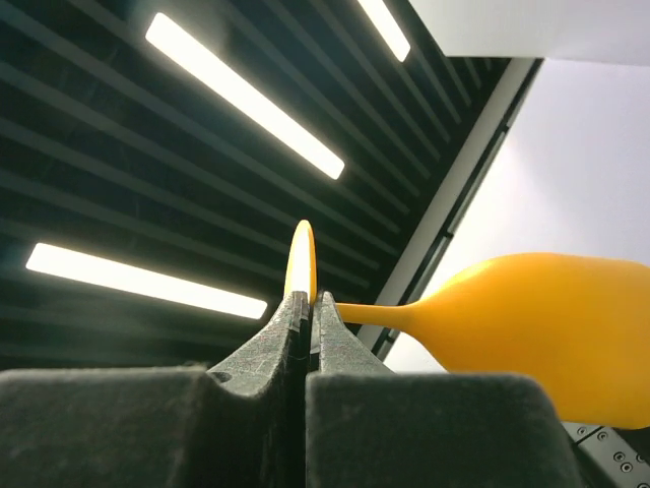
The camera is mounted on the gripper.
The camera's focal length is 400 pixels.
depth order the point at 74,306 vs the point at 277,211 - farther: the point at 277,211
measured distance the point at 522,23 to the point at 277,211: 1.73 metres
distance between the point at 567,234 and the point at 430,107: 2.38 metres
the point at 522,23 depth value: 0.85 metres
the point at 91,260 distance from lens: 1.70 metres
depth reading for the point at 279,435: 0.06 metres
